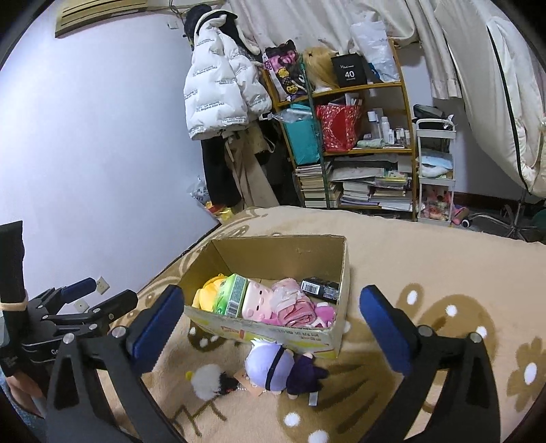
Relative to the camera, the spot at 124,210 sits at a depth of one hundred one centimetres.
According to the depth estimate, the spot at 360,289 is thirty-three centimetres from the camera.
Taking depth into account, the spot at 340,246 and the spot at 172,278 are forty-six centimetres apart.
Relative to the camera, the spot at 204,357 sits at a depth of thirty centimetres.
